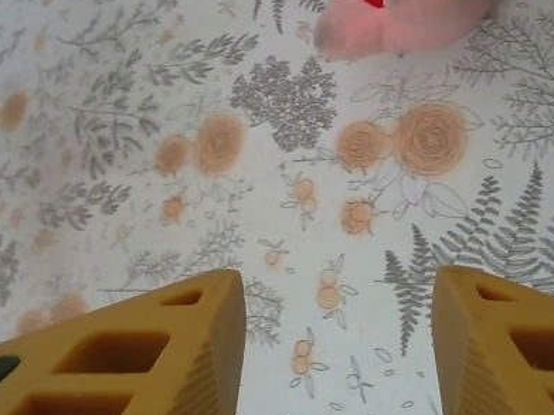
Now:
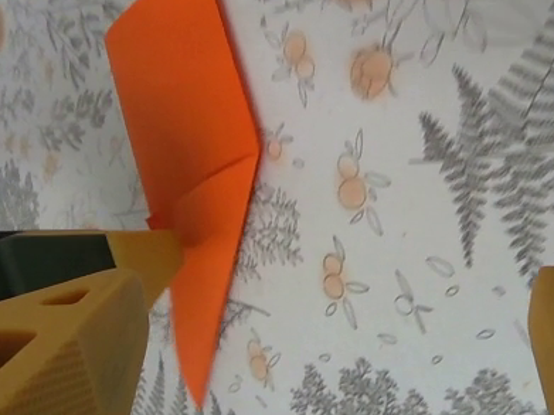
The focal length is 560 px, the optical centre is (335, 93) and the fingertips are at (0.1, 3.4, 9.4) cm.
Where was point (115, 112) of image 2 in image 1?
[129, 205]
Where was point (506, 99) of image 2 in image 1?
[442, 250]
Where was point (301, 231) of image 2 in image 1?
[282, 321]
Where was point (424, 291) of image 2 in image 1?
[369, 371]
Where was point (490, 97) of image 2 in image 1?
[433, 247]
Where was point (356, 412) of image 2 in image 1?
out of view
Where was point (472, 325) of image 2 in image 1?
[399, 397]
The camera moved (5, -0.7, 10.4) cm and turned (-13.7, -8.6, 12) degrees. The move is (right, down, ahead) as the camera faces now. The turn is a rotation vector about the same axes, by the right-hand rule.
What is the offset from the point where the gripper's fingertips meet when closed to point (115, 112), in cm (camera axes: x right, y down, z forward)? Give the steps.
Same point in image 1: (129, 205)
Lens distortion: small
Corrected for the turn = (129, 205) rotated by (13.7, 8.6, -12) degrees = (236, 98)
Disparity in x = 236 - 115 = 121 px
Pixels from centre = 236 - 335 = -99 px
Depth = (focal length * move right - pixels from centre * move ahead) / disparity = (560 * 5 - (-99) * 10.4) / 121 = (2800 - (-1029.6)) / 121 = 3829.6 / 121 = 31.6 cm
Right of the camera = (x - centre x) * depth / focal length = (115 - 335) * 31.6 / 560 = -12.4 cm
Down from the camera = (y - centre y) * depth / focal length = (112 - 93) * 31.6 / 560 = 1.1 cm
Offset = (right, down, depth) - fingertips = (-12.4, 1.1, 31.6) - (0.1, 3.4, 9.4) = (-12.5, -2.3, 22.2) cm
Between the fingers? no
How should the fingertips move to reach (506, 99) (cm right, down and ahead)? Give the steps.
Same point in image 1: (442, 250)
Lens distortion: small
Corrected for the turn = (442, 250) rotated by (13.7, 8.6, -12) degrees = (544, 82)
Disparity in x = 544 - 506 = 38 px
Pixels from centre = 544 - 335 = 209 px
Depth = (focal length * move right - pixels from centre * move ahead) / disparity = (560 * 5 - 209 * 10.4) / 38 = (2800 - 2173.6) / 38 = 626.4 / 38 = 16.5 cm
Right of the camera = (x - centre x) * depth / focal length = (506 - 335) * 16.5 / 560 = 5.0 cm
Down from the camera = (y - centre y) * depth / focal length = (99 - 93) * 16.5 / 560 = 0.2 cm
Offset = (right, down, depth) - fingertips = (5.0, 0.2, 16.5) - (0.1, 3.4, 9.4) = (4.9, -3.2, 7.1) cm
Between the fingers? no
